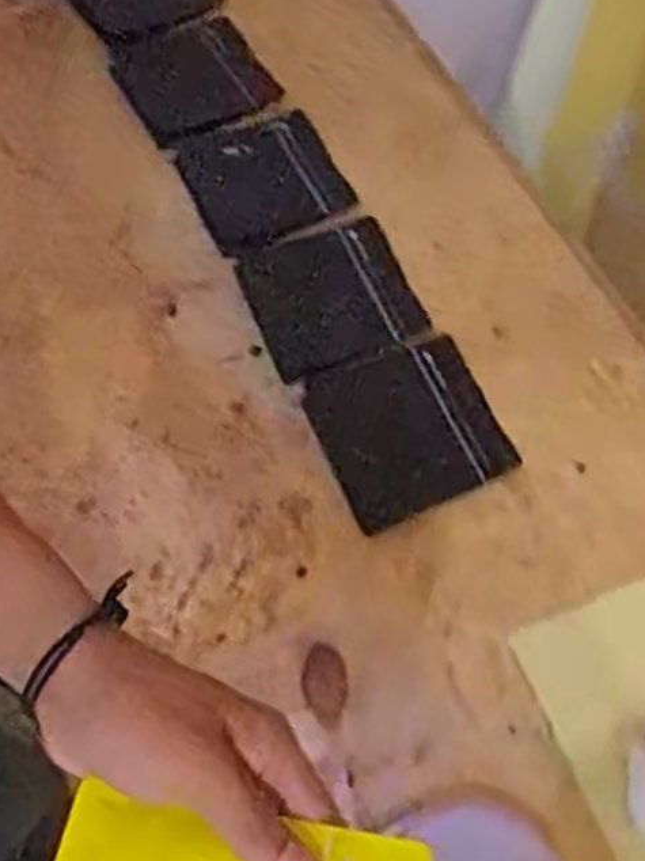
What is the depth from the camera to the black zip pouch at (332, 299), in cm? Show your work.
Edge pixels: (256, 324), (403, 271)
Actual size across the line of sight ≈ 14.2 cm
Size in the image = √((403 - 256)² + (324 - 271)²) = 156 px
Focal length ≈ 950 px
Distance from the camera = focal length × actual size / size in the image = 950 × 14.2 / 156 = 86.5 cm
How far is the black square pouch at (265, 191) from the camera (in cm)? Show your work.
Edge pixels: (195, 206), (327, 152)
Actual size across the line of sight ≈ 14.0 cm
Size in the image = √((327 - 195)² + (206 - 152)²) = 143 px
Distance from the camera = focal length × actual size / size in the image = 950 × 14.0 / 143 = 93.0 cm
